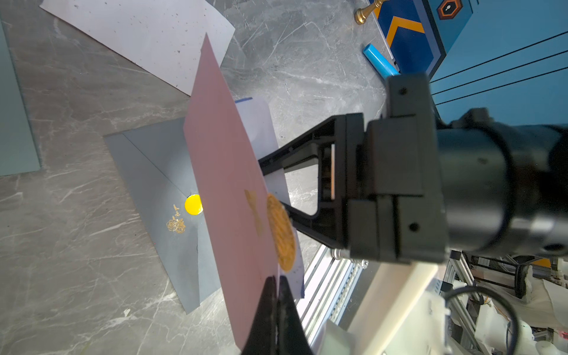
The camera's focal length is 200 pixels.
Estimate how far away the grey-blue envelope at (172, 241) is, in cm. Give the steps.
Physical span ≈ 22.5 cm
Opposite edges: (144, 126), (190, 311)
Span in pixels = sqrt((190 - 144)^2 + (311 - 126)^2) = 191 px
Depth = focal length * physical span / span in pixels = 200 * 22.5 / 191 = 23.6 cm
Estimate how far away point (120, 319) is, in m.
0.221
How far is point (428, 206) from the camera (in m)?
0.064
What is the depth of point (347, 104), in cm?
42.5
